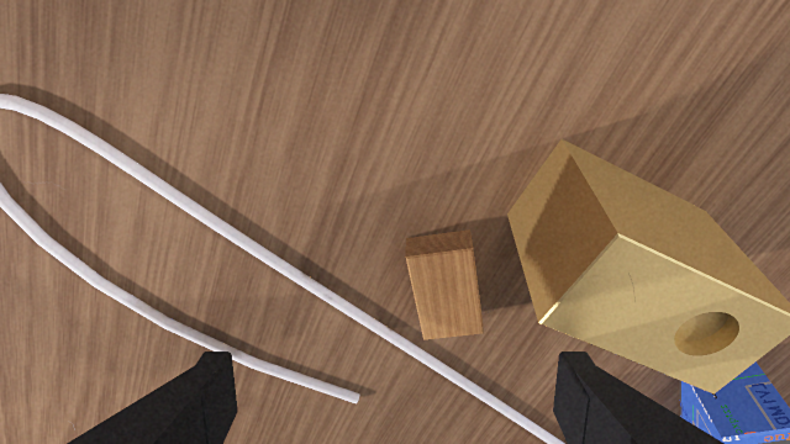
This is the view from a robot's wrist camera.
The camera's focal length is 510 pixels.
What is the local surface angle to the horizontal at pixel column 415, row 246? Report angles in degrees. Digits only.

90

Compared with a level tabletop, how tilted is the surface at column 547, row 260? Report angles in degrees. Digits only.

90

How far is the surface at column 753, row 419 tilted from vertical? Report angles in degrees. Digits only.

0

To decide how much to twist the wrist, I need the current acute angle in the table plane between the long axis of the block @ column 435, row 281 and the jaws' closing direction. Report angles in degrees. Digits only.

79

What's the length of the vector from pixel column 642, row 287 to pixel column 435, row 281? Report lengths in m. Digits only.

0.07

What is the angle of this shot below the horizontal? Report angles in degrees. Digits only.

57

